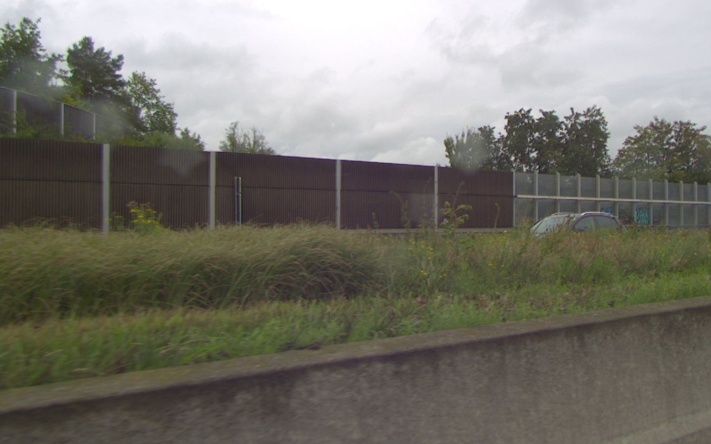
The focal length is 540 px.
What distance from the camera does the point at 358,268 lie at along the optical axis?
408 cm

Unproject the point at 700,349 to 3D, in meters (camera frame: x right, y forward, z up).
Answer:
(2.11, 3.24, -0.74)

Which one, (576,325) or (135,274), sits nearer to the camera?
(576,325)

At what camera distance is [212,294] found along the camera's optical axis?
3546mm

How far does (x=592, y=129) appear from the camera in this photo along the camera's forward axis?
59.9m

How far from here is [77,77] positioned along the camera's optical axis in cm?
4813

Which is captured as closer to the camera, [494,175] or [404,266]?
[404,266]

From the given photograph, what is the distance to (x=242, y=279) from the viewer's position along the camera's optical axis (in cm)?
365

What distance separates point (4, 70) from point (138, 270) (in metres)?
44.0

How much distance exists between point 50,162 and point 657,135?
56.8 metres

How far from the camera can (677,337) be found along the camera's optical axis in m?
3.17

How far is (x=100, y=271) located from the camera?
3203 millimetres

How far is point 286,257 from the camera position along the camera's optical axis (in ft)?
12.3

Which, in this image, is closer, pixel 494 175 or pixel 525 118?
pixel 494 175

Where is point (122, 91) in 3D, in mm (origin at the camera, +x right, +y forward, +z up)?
(-25329, 58422, 13675)

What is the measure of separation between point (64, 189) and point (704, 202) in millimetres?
45239

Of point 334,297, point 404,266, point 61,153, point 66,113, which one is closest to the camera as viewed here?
point 334,297

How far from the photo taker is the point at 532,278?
4.91 metres

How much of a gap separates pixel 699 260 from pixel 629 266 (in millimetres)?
1070

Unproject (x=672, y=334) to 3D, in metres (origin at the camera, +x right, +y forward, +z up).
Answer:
(1.88, 3.16, -0.64)

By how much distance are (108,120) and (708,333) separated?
42.2 meters

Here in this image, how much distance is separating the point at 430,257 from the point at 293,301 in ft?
5.41

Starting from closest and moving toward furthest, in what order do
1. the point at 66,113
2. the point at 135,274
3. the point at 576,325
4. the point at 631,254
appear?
the point at 576,325 < the point at 135,274 < the point at 631,254 < the point at 66,113
